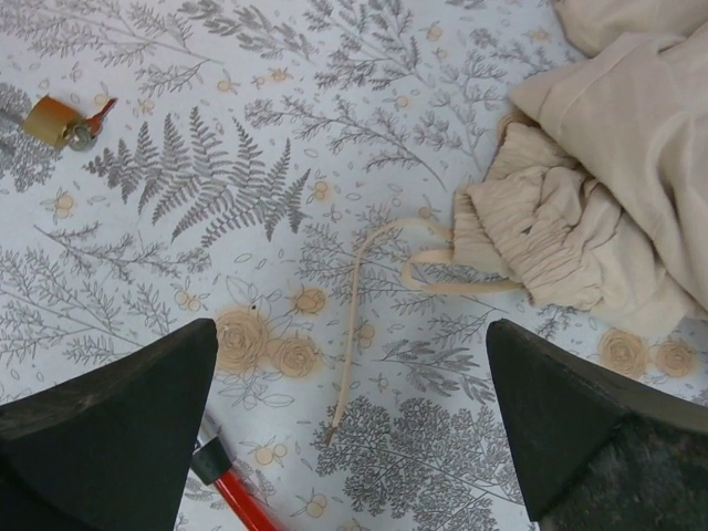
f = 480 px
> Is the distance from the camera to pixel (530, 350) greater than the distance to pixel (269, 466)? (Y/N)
N
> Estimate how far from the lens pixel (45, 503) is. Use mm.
68 millimeters
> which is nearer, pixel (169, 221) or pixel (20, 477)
Pixel (20, 477)
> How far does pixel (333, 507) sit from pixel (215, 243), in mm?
194 millimeters
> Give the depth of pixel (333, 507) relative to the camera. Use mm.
310 millimeters
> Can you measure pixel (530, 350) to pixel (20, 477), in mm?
101 millimeters
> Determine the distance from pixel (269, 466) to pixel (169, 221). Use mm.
179 millimeters
